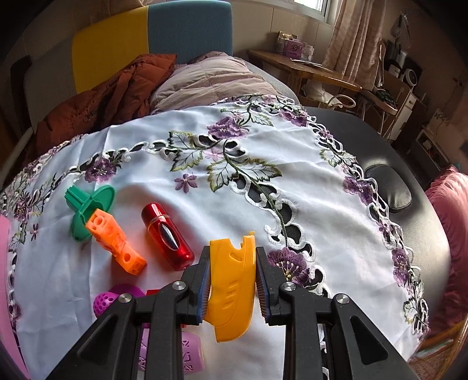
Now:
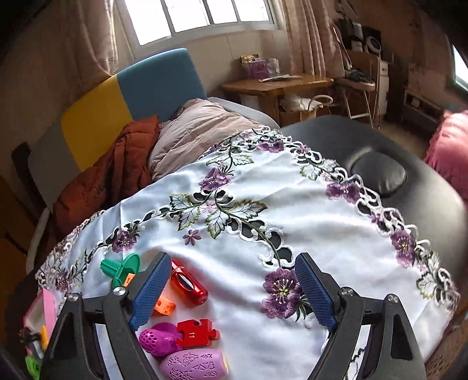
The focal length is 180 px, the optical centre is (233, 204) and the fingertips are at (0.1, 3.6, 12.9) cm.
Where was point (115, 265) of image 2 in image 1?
[83, 196]
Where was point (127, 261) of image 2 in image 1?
[98, 194]
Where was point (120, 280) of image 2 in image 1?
[84, 216]
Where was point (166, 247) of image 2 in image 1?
[152, 187]
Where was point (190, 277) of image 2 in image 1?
[176, 231]
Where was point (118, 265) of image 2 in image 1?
[86, 196]
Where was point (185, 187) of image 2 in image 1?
[190, 127]
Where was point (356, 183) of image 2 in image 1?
[371, 186]
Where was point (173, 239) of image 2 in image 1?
[162, 179]
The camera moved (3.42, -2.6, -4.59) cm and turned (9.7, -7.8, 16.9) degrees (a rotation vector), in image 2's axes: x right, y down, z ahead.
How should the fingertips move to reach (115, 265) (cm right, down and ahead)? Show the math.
In image 1: (83, 196)
Lens distortion: too large to triangulate
Depth ~ 21.3 cm
Right of the camera ~ -17.3 cm
Down from the camera ~ 9.0 cm
From the fingertips = (right, down, depth) - fingertips = (-17.3, 9.0, 21.3) - (0.1, 3.6, 12.9) = (-17.4, 5.4, 8.4) cm
Is that point where the fingertips would close? no
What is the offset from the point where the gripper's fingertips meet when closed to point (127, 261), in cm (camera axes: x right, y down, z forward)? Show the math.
In image 1: (98, 194)
Lens distortion: too large to triangulate
Depth ~ 21.7 cm
Right of the camera ~ -15.2 cm
Down from the camera ~ 8.2 cm
From the fingertips = (right, down, depth) - fingertips = (-15.2, 8.2, 21.7) - (0.1, 3.6, 12.9) = (-15.3, 4.6, 8.8) cm
Is that point where the fingertips would close? no
